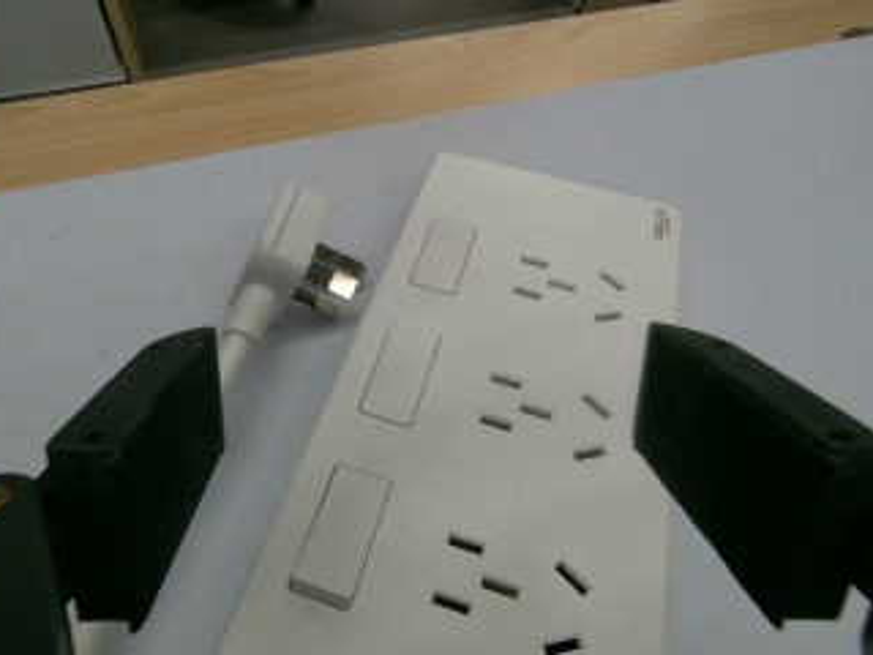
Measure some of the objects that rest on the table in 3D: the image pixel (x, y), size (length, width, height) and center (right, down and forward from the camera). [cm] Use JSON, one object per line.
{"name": "white power plug", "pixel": [287, 255], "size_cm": [6.0, 2.7, 3.4], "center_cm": [-4.5, -0.6, 17.4]}

